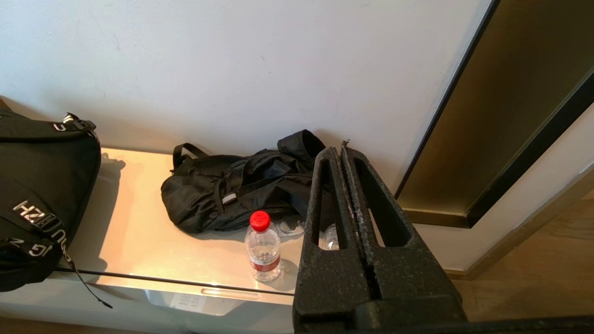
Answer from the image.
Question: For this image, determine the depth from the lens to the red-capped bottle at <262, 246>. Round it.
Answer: 55 cm

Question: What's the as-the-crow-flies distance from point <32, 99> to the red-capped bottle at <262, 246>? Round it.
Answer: 77 cm

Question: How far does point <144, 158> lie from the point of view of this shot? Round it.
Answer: 89 cm

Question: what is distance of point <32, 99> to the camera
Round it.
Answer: 80 cm

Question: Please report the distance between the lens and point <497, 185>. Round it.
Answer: 97 cm

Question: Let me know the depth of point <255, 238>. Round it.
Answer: 53 cm

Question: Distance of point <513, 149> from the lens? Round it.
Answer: 83 cm

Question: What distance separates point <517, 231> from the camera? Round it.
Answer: 123 cm

